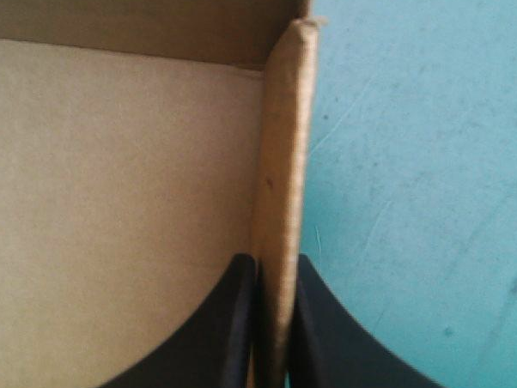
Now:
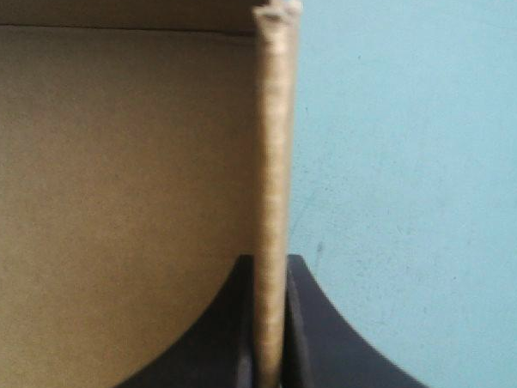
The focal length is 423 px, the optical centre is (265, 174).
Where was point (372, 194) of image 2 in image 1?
out of view
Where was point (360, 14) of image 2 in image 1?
out of view
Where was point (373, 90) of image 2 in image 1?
out of view
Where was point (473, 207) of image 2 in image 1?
out of view
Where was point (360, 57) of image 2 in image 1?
out of view
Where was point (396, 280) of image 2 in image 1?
out of view
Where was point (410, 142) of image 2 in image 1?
out of view
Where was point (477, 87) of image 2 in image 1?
out of view
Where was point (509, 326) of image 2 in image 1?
out of view
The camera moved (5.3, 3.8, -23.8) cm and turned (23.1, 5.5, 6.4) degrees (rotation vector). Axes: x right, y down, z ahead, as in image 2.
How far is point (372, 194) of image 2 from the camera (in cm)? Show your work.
In image 1: out of view, so can't triangulate
Estimated depth ≈ 42.7 cm
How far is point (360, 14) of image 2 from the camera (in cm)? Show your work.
In image 1: out of view, so can't triangulate
Estimated depth ≈ 48.6 cm
